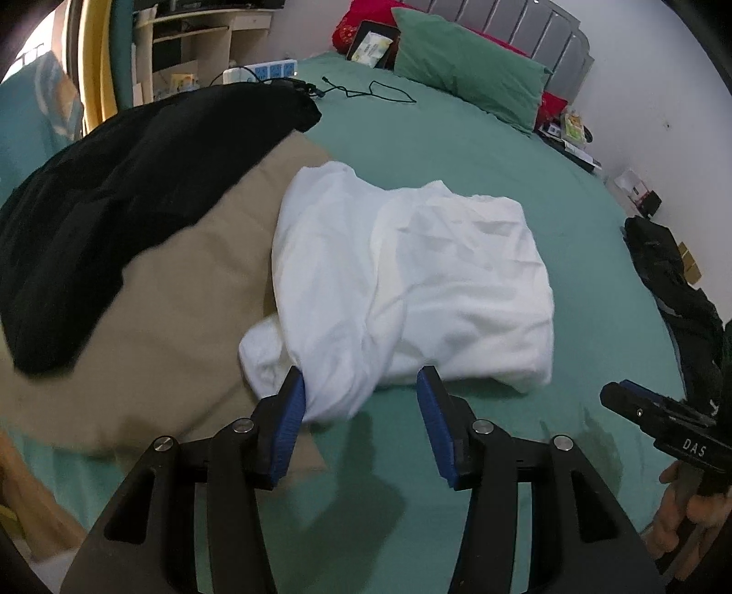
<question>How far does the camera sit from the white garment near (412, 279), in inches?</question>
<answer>Around 6.3in.</answer>
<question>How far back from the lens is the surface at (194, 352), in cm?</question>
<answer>Somewhere near 11.1cm.</answer>
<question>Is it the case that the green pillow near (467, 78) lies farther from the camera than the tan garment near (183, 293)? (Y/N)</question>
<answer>Y</answer>
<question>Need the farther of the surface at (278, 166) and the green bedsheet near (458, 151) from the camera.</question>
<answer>The green bedsheet near (458, 151) is the farther one.</answer>
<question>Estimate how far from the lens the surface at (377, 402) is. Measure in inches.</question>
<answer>Around 6.5in.</answer>
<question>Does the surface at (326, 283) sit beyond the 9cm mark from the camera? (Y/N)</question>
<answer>Y</answer>
